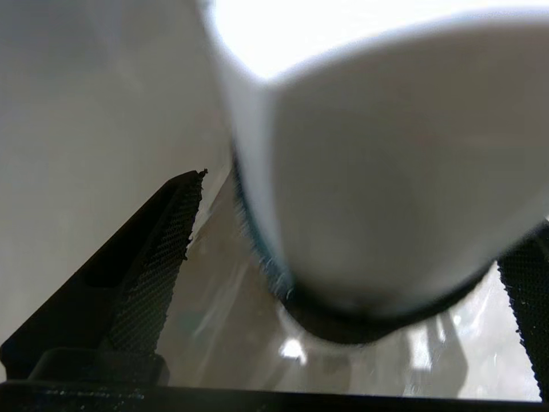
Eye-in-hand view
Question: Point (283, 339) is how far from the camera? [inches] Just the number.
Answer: 9.5

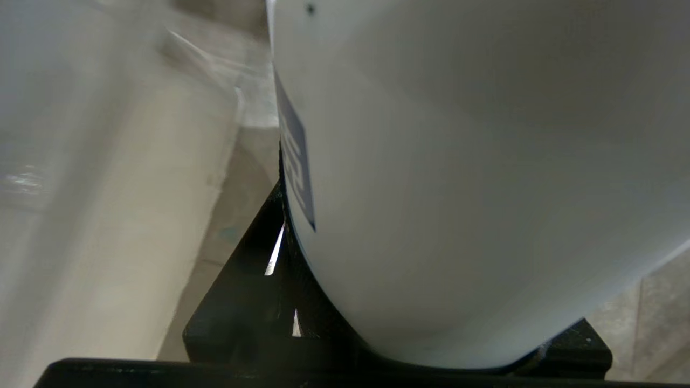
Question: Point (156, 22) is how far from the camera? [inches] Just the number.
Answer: 18.0

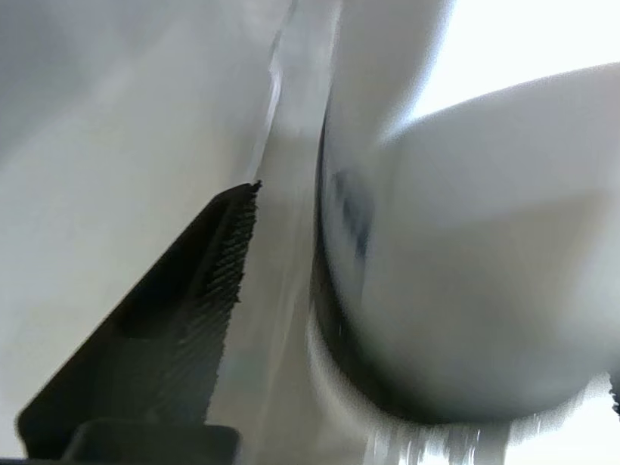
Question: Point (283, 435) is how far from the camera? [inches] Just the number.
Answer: 9.7

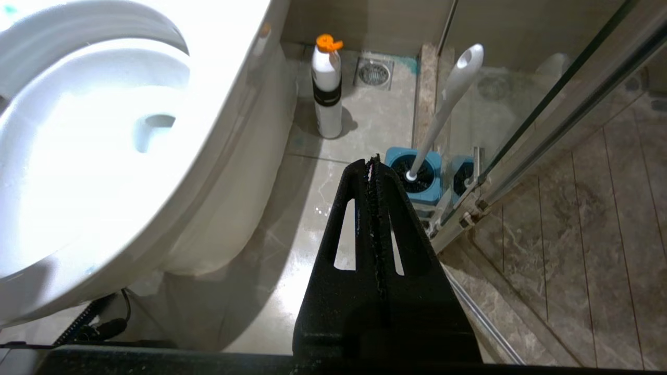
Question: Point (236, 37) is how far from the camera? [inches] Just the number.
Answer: 16.6

